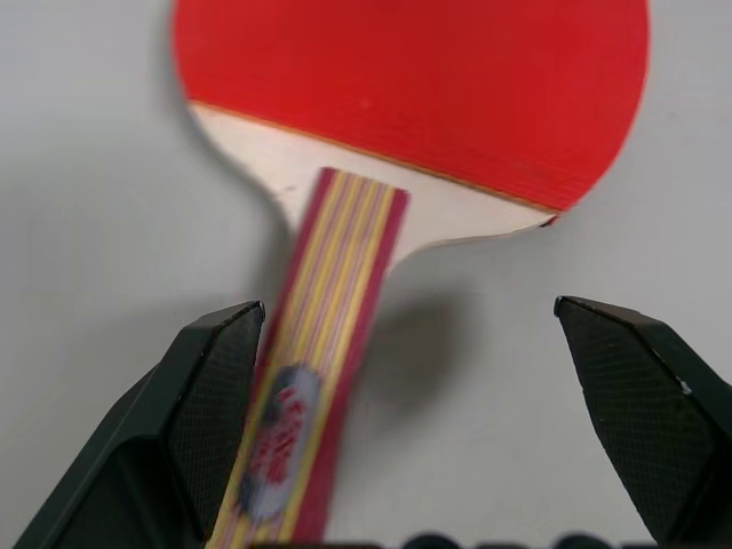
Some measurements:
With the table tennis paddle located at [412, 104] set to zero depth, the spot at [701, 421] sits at -7.1 centimetres.
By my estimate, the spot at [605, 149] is 13.3 centimetres from the camera.
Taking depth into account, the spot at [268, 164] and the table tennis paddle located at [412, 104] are 4.5 centimetres apart.
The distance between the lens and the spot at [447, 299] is 13.2 centimetres.
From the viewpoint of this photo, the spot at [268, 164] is 12.4 centimetres away.
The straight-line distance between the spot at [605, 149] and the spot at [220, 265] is 11.9 centimetres.
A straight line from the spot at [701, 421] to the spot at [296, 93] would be 12.0 centimetres long.
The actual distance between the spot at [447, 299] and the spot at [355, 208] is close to 4.0 centimetres.
